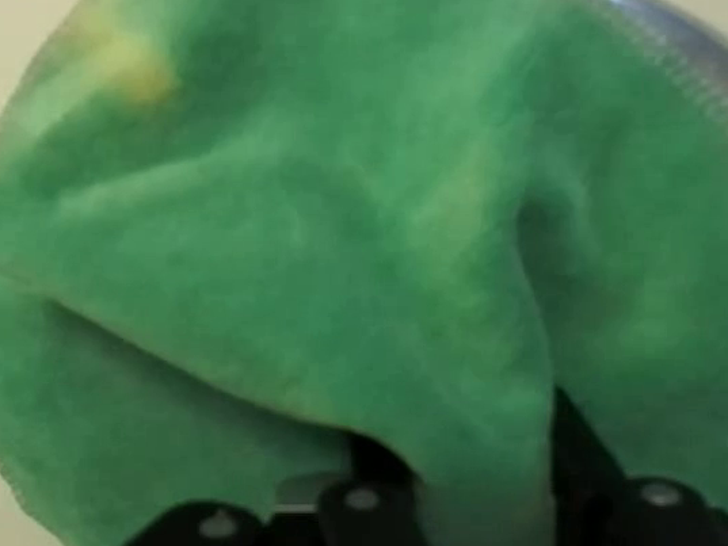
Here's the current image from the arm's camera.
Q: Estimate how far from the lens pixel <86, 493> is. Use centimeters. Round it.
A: 16
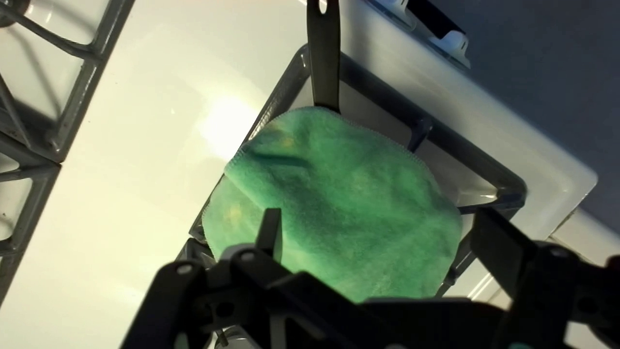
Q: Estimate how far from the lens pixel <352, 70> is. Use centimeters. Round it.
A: 32
